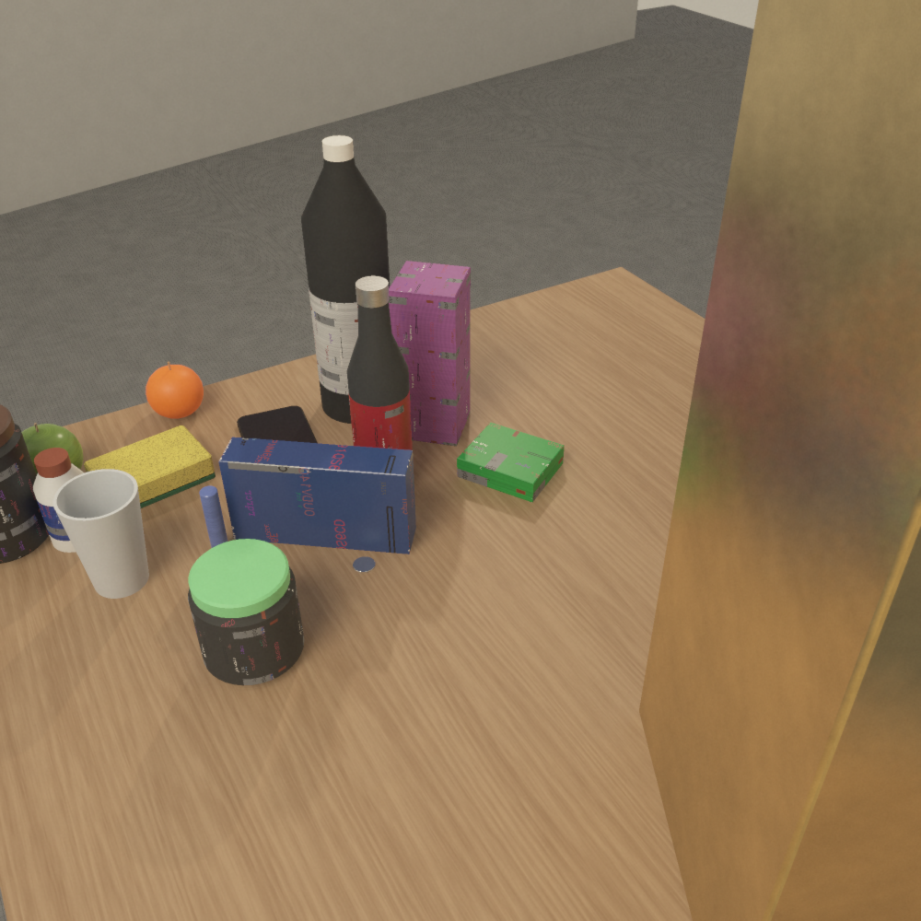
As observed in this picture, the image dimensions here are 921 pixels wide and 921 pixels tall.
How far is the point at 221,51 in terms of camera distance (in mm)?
4026

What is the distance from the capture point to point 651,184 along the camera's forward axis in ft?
12.849

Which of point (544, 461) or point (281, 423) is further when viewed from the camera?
point (281, 423)

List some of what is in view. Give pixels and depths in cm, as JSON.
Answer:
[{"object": "cylinder", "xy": [213, 516], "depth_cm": 89.4}]

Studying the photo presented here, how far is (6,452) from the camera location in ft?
2.835

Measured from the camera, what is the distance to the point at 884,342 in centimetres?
34.8

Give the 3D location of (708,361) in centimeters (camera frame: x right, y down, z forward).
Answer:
(14.4, -5.7, 55.6)

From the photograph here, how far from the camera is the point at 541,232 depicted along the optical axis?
355.1cm

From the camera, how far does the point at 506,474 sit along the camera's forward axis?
3.227 ft

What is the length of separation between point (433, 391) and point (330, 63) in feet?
12.632

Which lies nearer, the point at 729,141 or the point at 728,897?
the point at 728,897

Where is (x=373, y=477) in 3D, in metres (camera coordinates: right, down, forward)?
(-0.079, 0.016, 0.873)

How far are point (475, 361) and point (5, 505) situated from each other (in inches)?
22.43

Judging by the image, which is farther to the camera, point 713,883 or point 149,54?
point 149,54

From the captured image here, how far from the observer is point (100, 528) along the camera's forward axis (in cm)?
82.0

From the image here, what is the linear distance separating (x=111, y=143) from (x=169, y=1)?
1.963ft

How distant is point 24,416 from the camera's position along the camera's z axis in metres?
2.617

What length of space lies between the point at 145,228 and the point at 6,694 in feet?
10.188
